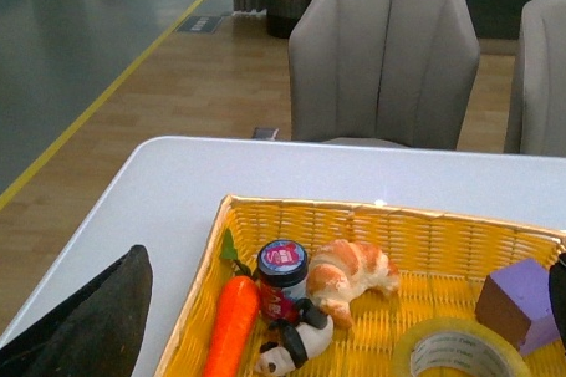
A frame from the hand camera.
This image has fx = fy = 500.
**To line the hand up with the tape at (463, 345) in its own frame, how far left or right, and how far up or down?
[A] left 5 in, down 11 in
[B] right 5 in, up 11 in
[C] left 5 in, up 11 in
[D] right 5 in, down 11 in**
[D]

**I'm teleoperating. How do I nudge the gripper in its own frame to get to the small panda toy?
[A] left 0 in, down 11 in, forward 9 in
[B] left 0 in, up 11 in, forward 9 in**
[A]

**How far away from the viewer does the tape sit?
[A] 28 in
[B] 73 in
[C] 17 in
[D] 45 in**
[C]

